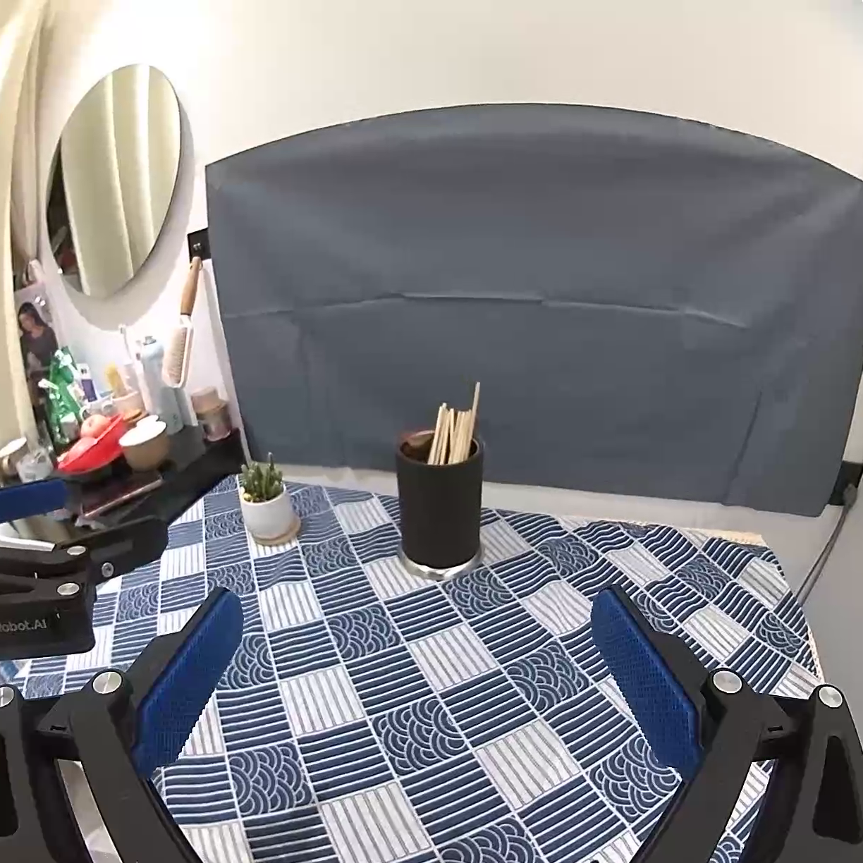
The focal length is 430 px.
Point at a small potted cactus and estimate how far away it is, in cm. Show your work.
Location: (265, 500)
Edge pixels: (250, 462), (278, 542)
Size in pixels = √((278 - 250)² + (542 - 462)²) = 85 px
Physical size ≈ 12.6 cm
Distance = focal length × physical size / size in pixels = 430 × 12.6 / 85 = 63.7 cm
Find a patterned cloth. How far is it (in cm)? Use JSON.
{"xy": [395, 727], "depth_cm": 36.3}
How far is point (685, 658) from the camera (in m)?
0.077
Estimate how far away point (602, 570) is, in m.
0.532
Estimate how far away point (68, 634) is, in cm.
9.0
